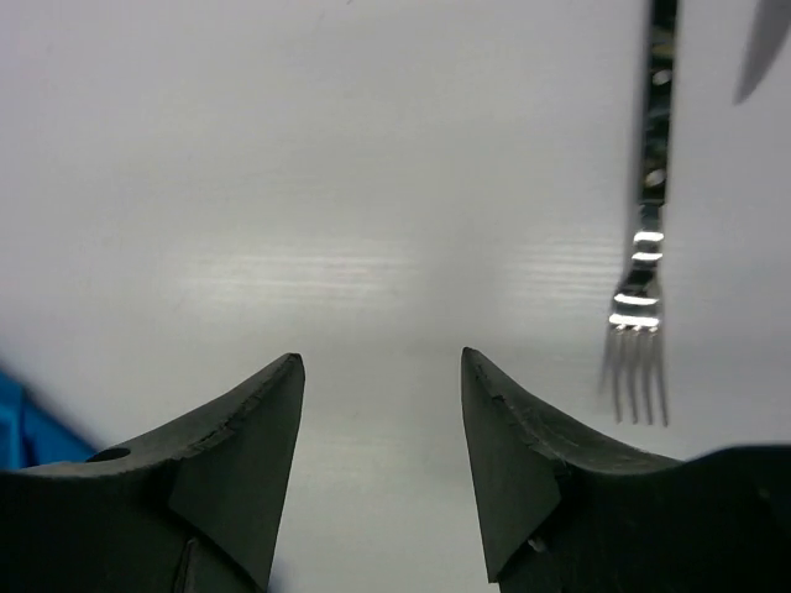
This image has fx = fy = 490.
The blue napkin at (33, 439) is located 229 mm from the end effector's fingertips.
